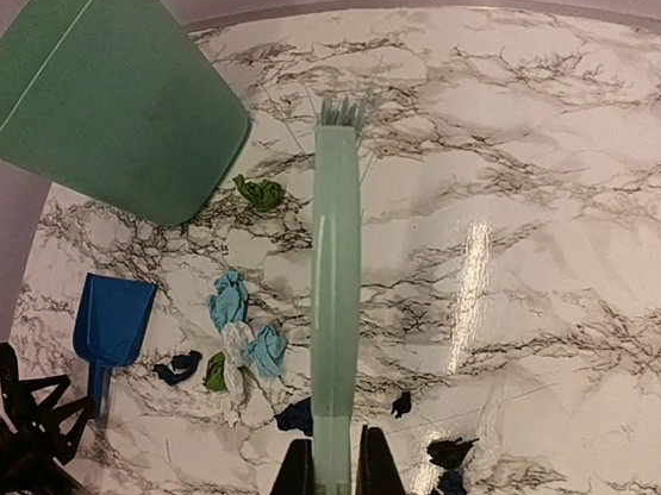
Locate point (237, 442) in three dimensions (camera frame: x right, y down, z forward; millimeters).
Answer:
(-92, 196, 374)

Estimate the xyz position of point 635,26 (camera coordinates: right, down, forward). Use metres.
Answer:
(0.370, -0.264, 0.350)

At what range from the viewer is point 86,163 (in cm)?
30.4

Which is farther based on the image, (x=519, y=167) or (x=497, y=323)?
(x=519, y=167)

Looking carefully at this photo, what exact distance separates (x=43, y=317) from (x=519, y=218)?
657 mm

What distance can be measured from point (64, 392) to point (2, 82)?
1.361 feet

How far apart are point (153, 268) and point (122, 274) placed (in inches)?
2.24

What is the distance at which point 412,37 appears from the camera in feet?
1.440

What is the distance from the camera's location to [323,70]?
1.530 ft

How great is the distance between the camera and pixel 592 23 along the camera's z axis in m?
0.369

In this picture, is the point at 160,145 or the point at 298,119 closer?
the point at 160,145

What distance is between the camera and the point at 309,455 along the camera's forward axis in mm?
80

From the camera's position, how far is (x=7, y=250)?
1.943ft

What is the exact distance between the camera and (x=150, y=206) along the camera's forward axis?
402 mm

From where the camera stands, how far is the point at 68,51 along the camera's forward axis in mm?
232

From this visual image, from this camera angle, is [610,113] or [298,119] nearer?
[610,113]

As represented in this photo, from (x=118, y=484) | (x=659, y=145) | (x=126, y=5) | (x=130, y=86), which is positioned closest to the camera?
(x=126, y=5)

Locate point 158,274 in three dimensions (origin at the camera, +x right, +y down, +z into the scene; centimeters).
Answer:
(-20.5, 3.2, 46.3)

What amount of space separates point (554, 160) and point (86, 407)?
571 millimetres

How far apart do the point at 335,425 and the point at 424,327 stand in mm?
281

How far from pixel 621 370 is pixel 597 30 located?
373 mm

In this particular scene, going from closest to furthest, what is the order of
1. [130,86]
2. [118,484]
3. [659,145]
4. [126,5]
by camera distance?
[126,5], [130,86], [659,145], [118,484]

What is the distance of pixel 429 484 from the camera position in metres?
0.308
